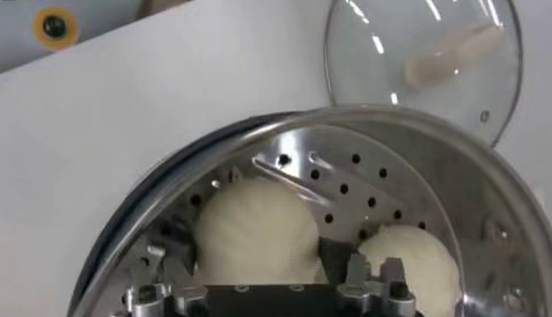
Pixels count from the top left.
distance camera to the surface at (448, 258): 0.26 m
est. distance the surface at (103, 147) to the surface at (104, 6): 0.61 m
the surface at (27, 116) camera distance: 0.32 m
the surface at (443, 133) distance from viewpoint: 0.21 m
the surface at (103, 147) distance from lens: 0.34 m
